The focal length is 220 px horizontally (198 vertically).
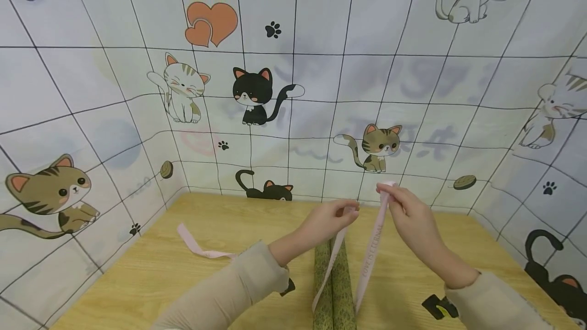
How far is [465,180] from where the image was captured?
65.0 centimetres

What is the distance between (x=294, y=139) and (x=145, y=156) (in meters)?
0.408

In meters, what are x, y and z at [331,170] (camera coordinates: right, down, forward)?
(0.131, 0.015, 0.690)

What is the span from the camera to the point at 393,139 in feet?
2.029

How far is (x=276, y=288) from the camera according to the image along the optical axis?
314mm

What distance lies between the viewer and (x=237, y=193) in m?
0.795

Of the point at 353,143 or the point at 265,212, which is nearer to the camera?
the point at 353,143

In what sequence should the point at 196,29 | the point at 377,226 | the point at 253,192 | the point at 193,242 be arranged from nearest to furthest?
1. the point at 377,226
2. the point at 196,29
3. the point at 193,242
4. the point at 253,192

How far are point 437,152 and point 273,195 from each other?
1.716 ft

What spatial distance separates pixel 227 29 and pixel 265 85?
0.152 meters

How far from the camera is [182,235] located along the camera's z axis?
1.986ft

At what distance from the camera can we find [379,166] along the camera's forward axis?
0.666m

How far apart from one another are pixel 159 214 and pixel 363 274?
23.86 inches

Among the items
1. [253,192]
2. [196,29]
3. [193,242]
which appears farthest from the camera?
[253,192]

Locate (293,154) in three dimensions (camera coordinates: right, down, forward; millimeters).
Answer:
(11, -41, 672)

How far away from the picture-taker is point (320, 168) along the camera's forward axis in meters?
0.690

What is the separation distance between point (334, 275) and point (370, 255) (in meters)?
0.128

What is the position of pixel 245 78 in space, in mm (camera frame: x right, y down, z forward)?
(-113, -247, 555)

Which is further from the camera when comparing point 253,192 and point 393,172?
point 253,192

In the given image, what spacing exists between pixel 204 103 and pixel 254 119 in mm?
141

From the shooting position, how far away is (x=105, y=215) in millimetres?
495

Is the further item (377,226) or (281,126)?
(281,126)

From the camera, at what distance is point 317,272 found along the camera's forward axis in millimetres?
485
